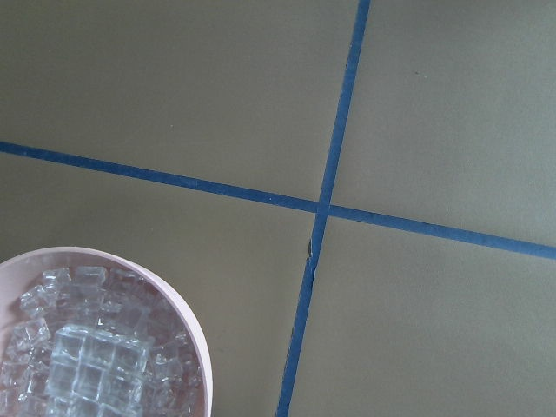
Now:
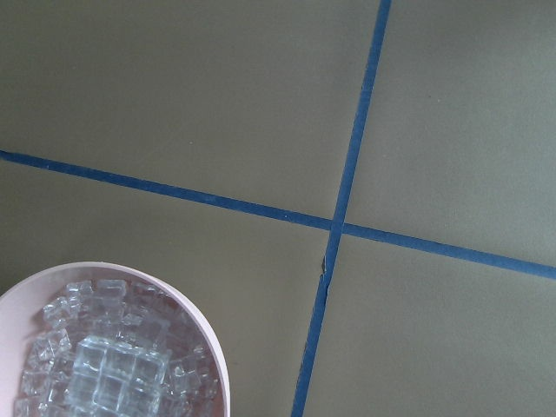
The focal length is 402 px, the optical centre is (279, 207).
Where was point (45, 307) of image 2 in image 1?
[22, 296]
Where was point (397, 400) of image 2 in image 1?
[387, 384]
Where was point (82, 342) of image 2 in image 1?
[61, 331]
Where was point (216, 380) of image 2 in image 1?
[199, 367]
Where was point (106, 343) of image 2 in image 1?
[85, 331]
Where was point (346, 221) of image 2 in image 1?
[332, 202]
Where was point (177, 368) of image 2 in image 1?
[159, 356]
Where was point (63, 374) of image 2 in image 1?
[43, 364]
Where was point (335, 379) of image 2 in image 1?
[323, 364]
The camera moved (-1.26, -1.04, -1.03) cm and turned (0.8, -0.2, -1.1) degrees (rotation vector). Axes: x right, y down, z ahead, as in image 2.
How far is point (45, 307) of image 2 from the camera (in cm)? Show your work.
Match in image 1: (22, 296)
Lens distortion: small
Corrected for the turn = (22, 296) rotated by (-0.8, 0.2, 1.1) degrees = (21, 297)
Disparity in x = 21 - 45 = -24 px
Pixels from centre = 21 - 279 = -258 px
Depth = (focal length * move right - pixels from centre * move ahead) / disparity = (402 * (-1.26) - (-258) * (-1.03)) / (-24) = (-506.52 - 265.74) / (-24) = -772.26 / (-24) = 32.2 cm
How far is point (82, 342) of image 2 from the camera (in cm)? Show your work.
Match in image 1: (61, 331)
Lens distortion: small
Corrected for the turn = (61, 331) rotated by (-0.8, 0.2, 1.1) degrees = (59, 333)
Disparity in x = 59 - 82 = -23 px
Pixels from centre = 59 - 279 = -220 px
Depth = (focal length * move right - pixels from centre * move ahead) / disparity = (402 * (-1.26) - (-220) * (-1.03)) / (-23) = (-506.52 - 226.6) / (-23) = -733.12 / (-23) = 31.9 cm
